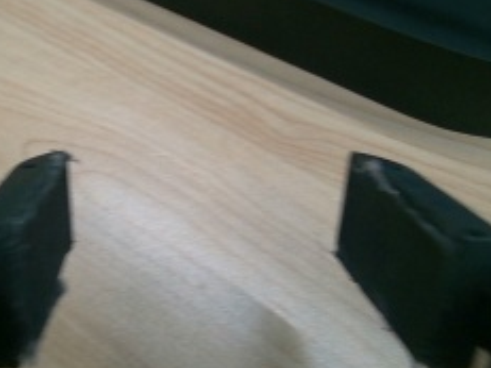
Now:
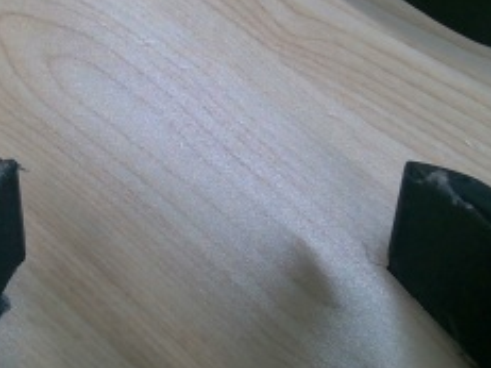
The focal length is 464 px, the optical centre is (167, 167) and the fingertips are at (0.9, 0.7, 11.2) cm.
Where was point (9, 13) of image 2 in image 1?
[35, 141]
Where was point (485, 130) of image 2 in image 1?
[475, 201]
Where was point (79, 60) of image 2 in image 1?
[102, 174]
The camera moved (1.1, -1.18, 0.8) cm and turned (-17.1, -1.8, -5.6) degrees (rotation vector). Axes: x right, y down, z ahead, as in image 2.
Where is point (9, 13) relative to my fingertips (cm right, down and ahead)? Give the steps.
In image 1: (35, 141)
Lens distortion: small
Without the rotation = (35, 141) rotated by (17.1, 1.8, 5.6) degrees = (53, -17)
Disparity in x = 53 - 9 = 44 px
Pixels from centre = 53 - 167 = -114 px
Depth = (focal length * move right - pixels from centre * move ahead) / disparity = (464 * 1.1 - (-114) * 0.8) / 44 = (510.4 - (-91.2)) / 44 = 601.6 / 44 = 13.7 cm
Right of the camera = (x - centre x) * depth / focal length = (9 - 167) * 13.7 / 464 = -4.7 cm
Down from the camera = (y - centre y) * depth / focal length = (13 - 167) * 13.7 / 464 = -4.5 cm
From the fingertips = (right, down, depth) - fingertips = (-4.7, -4.5, 13.7) - (0.9, 0.7, 11.2) = (-5.6, -5.2, 2.5) cm
Is that point where the fingertips would close? no
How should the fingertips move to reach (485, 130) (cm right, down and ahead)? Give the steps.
In image 1: (475, 201)
Lens distortion: small
Without the rotation = (475, 201) rotated by (17.1, 1.8, 5.6) degrees = (503, 92)
Disparity in y = 92 - 130 = -38 px
Pixels from centre = 92 - 167 = -75 px
Depth = (focal length * move down - pixels from centre * move ahead) / disparity = (464 * (-1.18) - (-75) * 0.8) / (-38) = (-547.52 - (-60)) / (-38) = -487.52 / (-38) = 12.8 cm
Right of the camera = (x - centre x) * depth / focal length = (485 - 167) * 12.8 / 464 = 8.8 cm
Down from the camera = (y - centre y) * depth / focal length = (130 - 167) * 12.8 / 464 = -1.0 cm
From the fingertips = (right, down, depth) - fingertips = (8.8, -1.0, 12.8) - (0.9, 0.7, 11.2) = (7.9, -1.7, 1.6) cm
Is that point where the fingertips would close? no
